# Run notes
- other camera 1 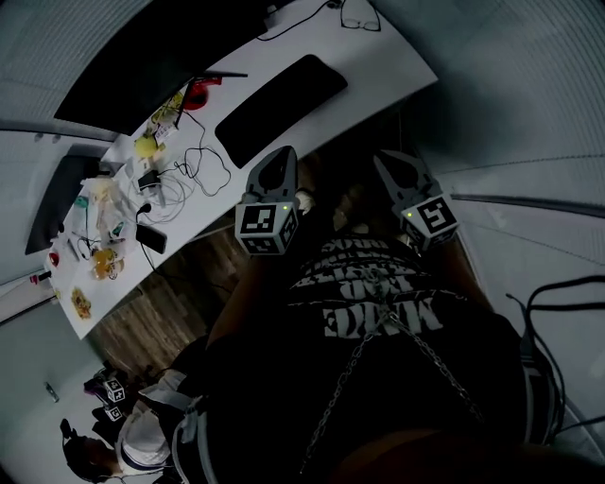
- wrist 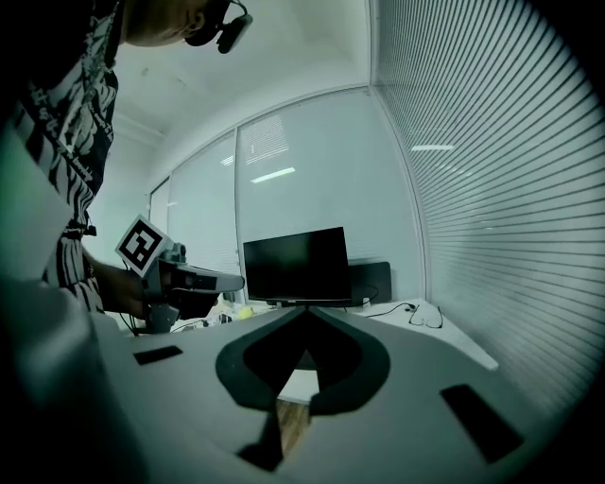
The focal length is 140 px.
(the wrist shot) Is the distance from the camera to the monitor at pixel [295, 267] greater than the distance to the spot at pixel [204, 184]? No.
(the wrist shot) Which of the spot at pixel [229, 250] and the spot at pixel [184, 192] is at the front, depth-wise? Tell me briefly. The spot at pixel [229, 250].
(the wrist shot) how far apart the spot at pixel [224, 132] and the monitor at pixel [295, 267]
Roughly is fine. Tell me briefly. Best guess: 1.58 m.
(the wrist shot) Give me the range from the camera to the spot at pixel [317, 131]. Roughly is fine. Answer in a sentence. That's 0.92 m.
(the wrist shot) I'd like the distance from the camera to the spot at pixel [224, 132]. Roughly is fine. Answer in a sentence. I'd estimate 1.19 m.
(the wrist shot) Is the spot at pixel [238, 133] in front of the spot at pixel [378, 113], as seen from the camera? No.
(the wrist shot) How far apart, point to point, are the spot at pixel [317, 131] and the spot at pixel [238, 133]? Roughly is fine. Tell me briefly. Roughly 0.82 m in a straight line.
